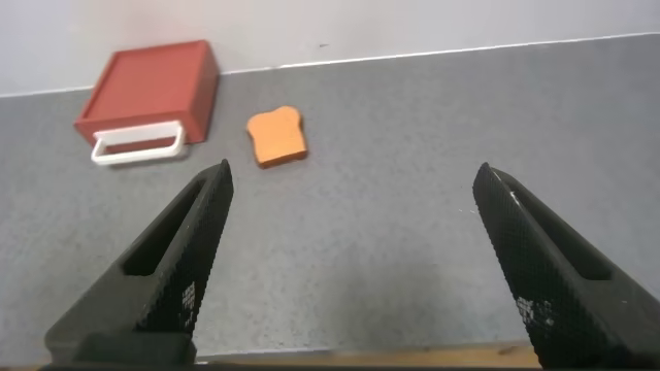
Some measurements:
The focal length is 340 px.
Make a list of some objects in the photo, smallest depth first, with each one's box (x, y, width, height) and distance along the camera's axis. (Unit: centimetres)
orange toy bread slice: [246, 106, 61, 62], 56.0 cm
red box with handle: [74, 40, 145, 125], 56.4 cm

